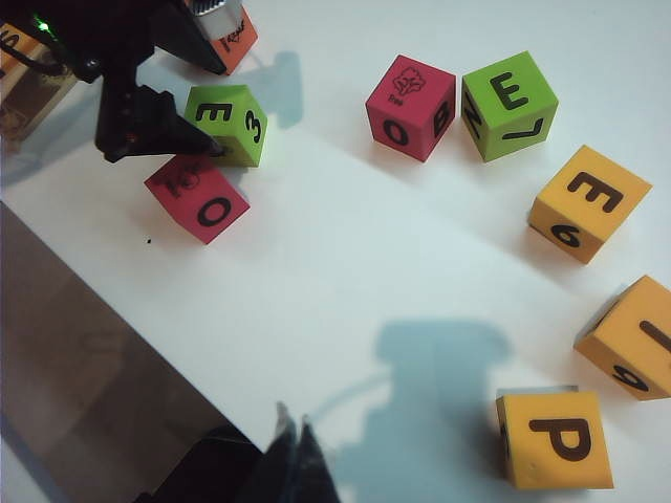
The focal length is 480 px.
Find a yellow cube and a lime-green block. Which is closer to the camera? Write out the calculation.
Yellow cube: pixel (592, 193), depth ≈ 30.8 cm
Lime-green block: pixel (509, 100), depth ≈ 34.3 cm
Comparison: 30.8 < 34.3
Answer: yellow cube
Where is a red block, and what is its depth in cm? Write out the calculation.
Pixel: (411, 105)
Opposite edges: (393, 147), (429, 66)
Apparent size = √((429 − 393)² + (147 − 66)²) = 89 px
Real size ≈ 6.7 cm
Depth = focal length × real size / apparent size = 480 × 6.7 / 89 = 36.1 cm
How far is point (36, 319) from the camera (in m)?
1.30
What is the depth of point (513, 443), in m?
0.27
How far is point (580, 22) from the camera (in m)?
0.41
